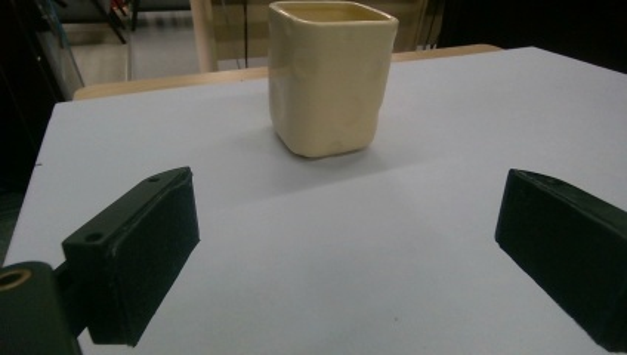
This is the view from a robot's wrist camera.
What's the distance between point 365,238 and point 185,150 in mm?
173 millimeters
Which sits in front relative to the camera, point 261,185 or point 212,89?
Point 261,185
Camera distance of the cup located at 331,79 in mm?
229 millimeters
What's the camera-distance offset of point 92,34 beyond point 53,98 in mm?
1852 millimeters
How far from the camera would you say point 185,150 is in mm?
278 millimeters
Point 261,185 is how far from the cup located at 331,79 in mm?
95 millimeters
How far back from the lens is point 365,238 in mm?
207 millimeters
